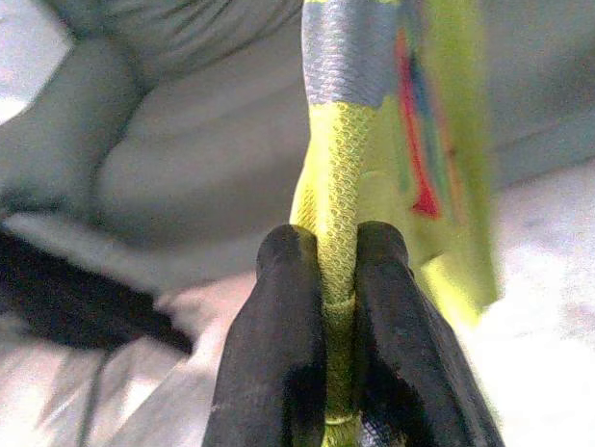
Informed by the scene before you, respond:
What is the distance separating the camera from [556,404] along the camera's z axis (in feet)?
2.050

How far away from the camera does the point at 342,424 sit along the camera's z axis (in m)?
0.073

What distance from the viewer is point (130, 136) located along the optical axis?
0.845 metres

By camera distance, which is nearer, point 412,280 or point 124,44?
point 412,280

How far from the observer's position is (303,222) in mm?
81

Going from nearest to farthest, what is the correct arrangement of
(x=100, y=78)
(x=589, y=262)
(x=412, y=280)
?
1. (x=412, y=280)
2. (x=589, y=262)
3. (x=100, y=78)

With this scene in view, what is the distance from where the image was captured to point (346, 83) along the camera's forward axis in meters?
0.068

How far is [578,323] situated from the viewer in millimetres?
672

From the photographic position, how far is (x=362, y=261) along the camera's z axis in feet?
0.238

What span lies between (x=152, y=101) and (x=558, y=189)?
0.929 m

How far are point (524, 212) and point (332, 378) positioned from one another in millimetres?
900

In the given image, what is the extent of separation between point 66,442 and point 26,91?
803mm

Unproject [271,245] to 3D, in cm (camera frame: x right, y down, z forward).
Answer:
(-0.5, 0.4, 7.7)

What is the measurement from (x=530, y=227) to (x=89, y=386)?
3.645 feet

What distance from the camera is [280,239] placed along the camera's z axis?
0.077 meters

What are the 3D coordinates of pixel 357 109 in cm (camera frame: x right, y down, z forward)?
(1.1, -2.0, 6.9)

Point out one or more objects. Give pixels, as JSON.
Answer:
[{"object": "yellow mesh", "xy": [341, 139]}]

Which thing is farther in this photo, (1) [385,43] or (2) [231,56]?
(2) [231,56]
